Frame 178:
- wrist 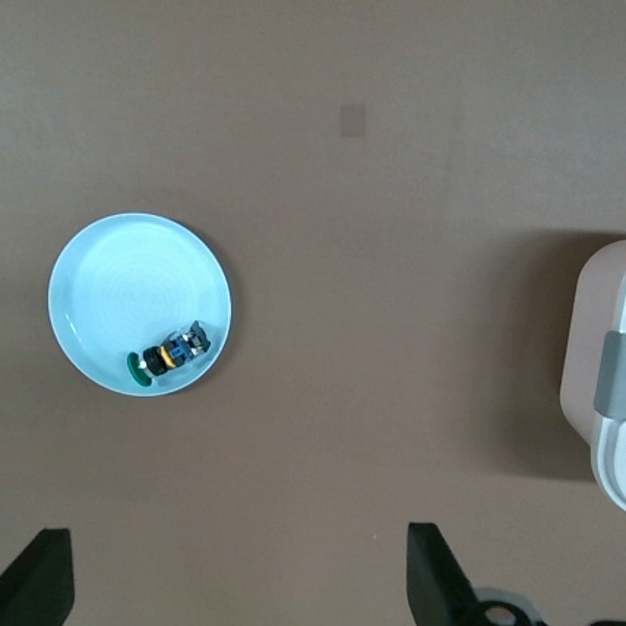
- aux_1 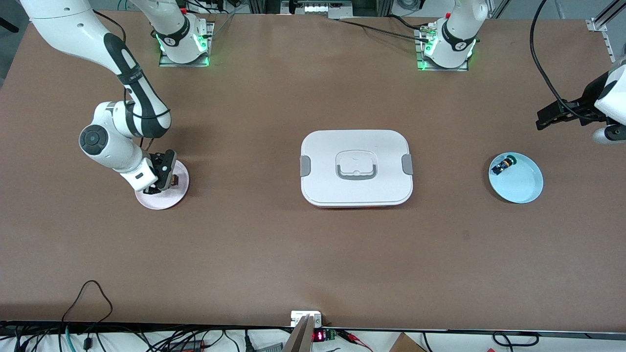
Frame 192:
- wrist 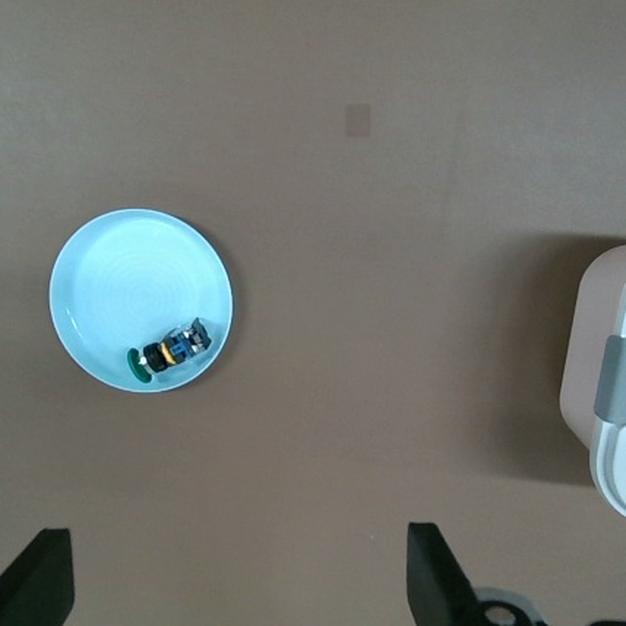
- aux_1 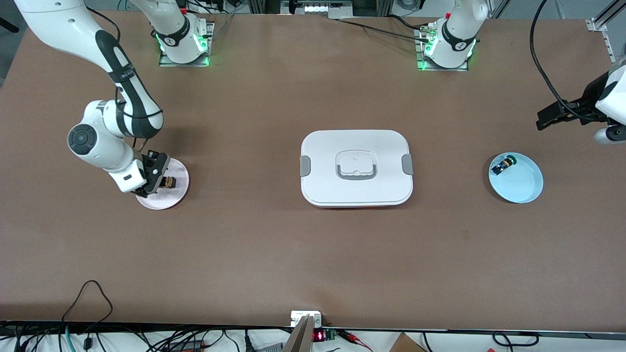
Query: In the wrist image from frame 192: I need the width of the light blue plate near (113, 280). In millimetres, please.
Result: Something like 187 mm.
